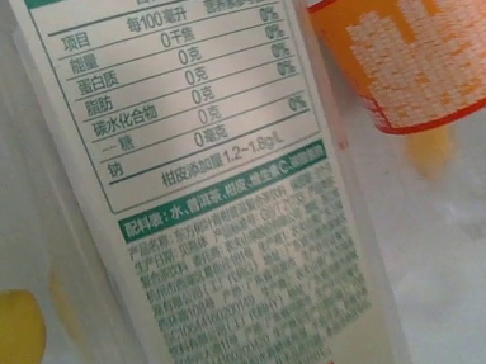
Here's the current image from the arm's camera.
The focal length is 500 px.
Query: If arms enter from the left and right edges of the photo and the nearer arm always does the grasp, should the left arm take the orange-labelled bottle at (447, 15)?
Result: no
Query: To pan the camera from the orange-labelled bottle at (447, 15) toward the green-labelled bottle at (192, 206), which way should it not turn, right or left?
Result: right
